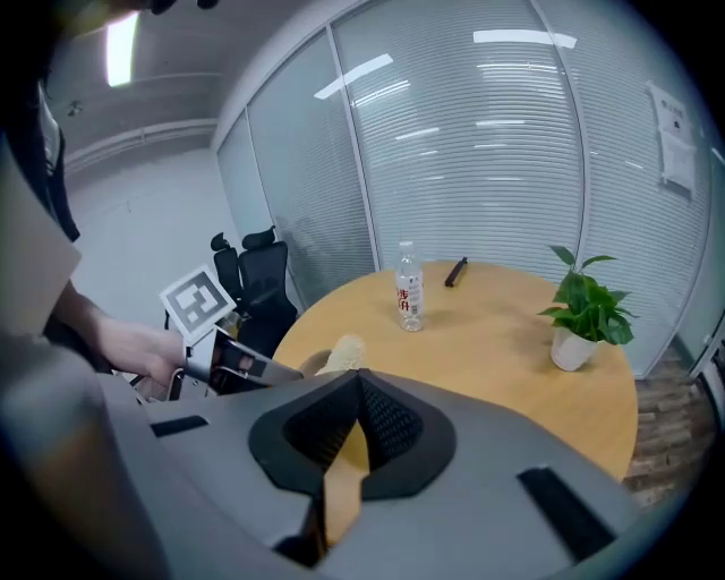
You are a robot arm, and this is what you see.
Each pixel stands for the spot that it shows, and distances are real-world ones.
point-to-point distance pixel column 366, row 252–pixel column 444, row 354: 88.1 centimetres
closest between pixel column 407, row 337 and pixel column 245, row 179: pixel column 407, row 337
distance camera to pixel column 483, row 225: 66.5 centimetres
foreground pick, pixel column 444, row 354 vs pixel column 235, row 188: pixel column 444, row 354
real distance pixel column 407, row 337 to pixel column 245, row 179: 225.5 centimetres
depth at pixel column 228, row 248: 160.4 centimetres
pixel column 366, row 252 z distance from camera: 112.3 centimetres
